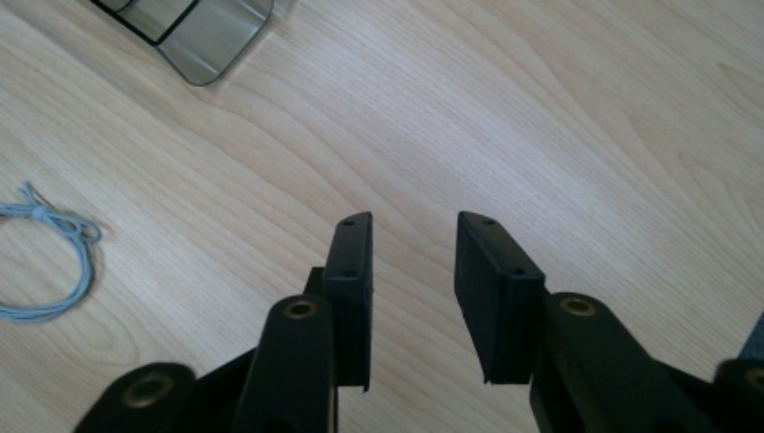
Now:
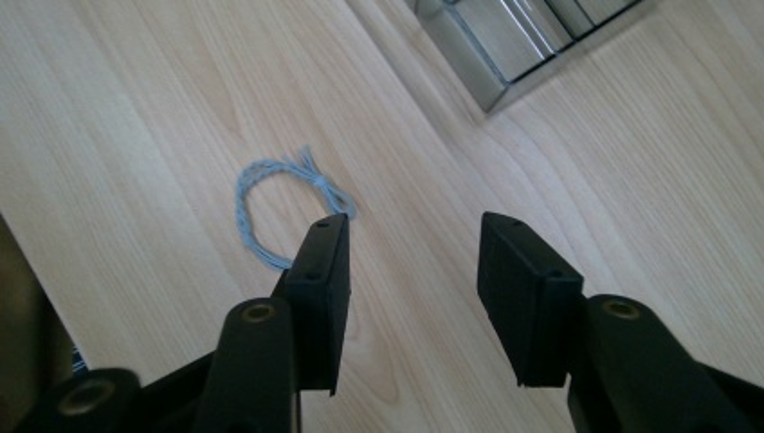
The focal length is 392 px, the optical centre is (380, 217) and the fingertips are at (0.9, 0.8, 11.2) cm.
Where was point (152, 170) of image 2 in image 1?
out of view
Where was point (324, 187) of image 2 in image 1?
[44, 217]
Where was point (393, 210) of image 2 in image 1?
[140, 215]
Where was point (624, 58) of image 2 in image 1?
out of view
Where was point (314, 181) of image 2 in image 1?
[32, 214]
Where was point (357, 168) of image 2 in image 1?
[90, 186]
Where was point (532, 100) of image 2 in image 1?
[252, 59]
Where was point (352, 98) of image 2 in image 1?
[63, 118]
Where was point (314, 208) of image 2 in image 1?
[54, 243]
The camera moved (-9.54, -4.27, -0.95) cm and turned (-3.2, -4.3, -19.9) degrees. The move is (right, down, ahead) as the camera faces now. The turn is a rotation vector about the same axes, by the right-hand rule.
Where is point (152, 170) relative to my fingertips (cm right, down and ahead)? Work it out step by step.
Same point in image 1: out of view, so can't triangulate
Depth ≈ 19.5 cm
Right of the camera = (x - centre x) * depth / focal length = (152 - 380) * 19.5 / 392 = -11.3 cm
Down from the camera = (y - centre y) * depth / focal length = (170 - 217) * 19.5 / 392 = -2.3 cm
Offset = (right, down, depth) - fingertips = (-11.3, -2.3, 19.5) - (0.9, 0.8, 11.2) = (-12.2, -3.1, 8.3) cm
Would closing now pinch that exact spot? no
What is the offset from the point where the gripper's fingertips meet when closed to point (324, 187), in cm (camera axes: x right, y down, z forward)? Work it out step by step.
Same point in image 1: (44, 217)
Lens distortion: small
Corrected for the turn = (44, 217) rotated by (3.2, 4.3, 19.9) degrees = (111, 92)
Shift in x = 111 - 324 = -213 px
Pixels from centre = 111 - 380 = -269 px
Depth = (focal length * move right - pixels from centre * move ahead) / shift = (392 * (-9.54) - (-269) * (-0.95)) / (-213) = (-3739.68 - 255.55) / (-213) = -3995.23 / (-213) = 18.8 cm
Right of the camera = (x - centre x) * depth / focal length = (324 - 380) * 18.8 / 392 = -2.7 cm
Down from the camera = (y - centre y) * depth / focal length = (187 - 217) * 18.8 / 392 = -1.4 cm
Offset = (right, down, depth) - fingertips = (-2.7, -1.4, 18.8) - (0.9, 0.8, 11.2) = (-3.6, -2.2, 7.6) cm
Would closing now pinch that exact spot? no
